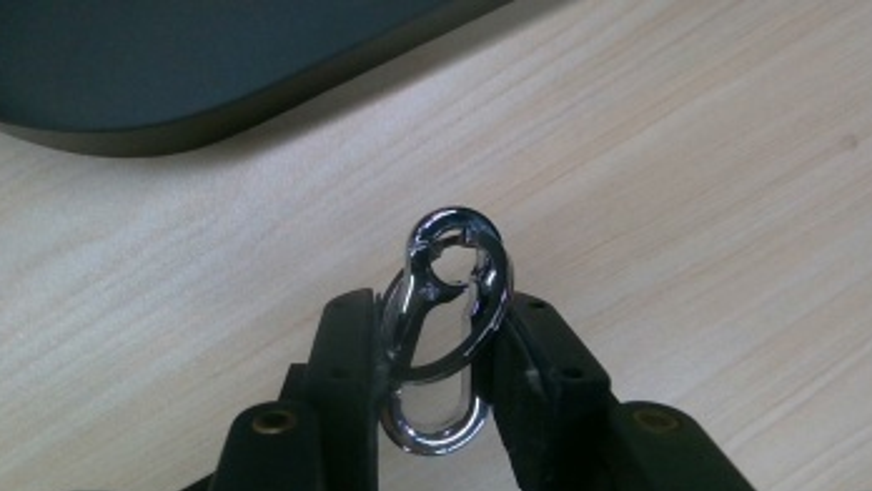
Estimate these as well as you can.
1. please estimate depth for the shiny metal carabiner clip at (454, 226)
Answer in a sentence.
I'd say 9.3 cm.
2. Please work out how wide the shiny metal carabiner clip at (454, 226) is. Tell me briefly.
Around 1.9 cm, I'd say.
